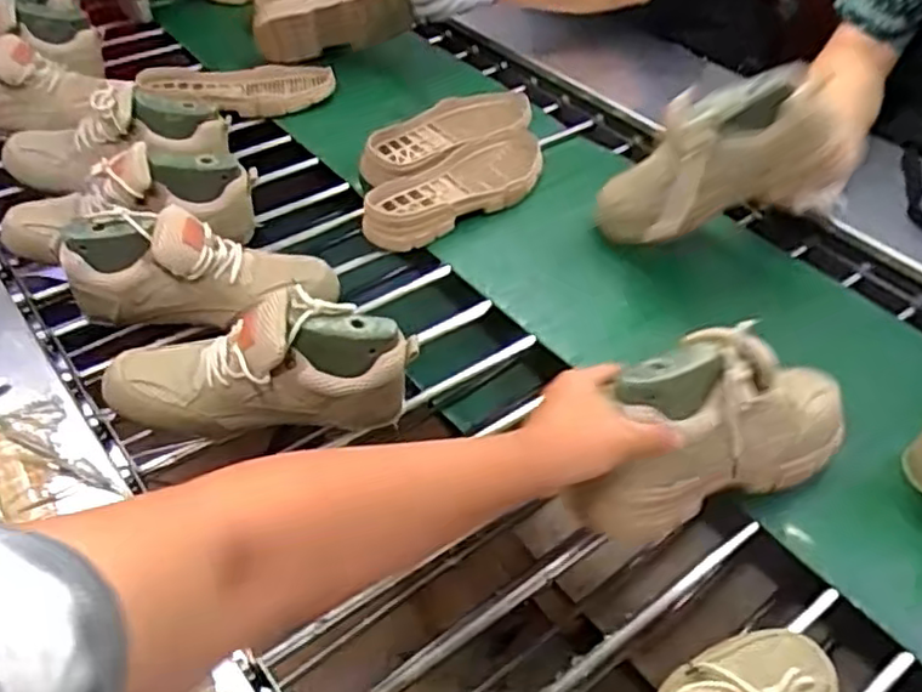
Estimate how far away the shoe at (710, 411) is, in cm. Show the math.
Opposite edges: (563, 494), (839, 385)
Actual size across the line of sight ≈ 24.0 cm
Size in pixels = √((839 - 563)² + (494 - 385)²) = 297 px
Focal length ≈ 780 px
Depth = focal length × actual size / size in pixels = 780 × 24.0 / 297 = 63.0 cm
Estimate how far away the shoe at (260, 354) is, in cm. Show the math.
Opposite edges: (106, 370), (418, 352)
Actual size across the line of sight ≈ 27.6 cm
Size in pixels = √((418 - 106)² + (370 - 352)²) = 313 px
Depth = focal length × actual size / size in pixels = 780 × 27.6 / 313 = 68.8 cm
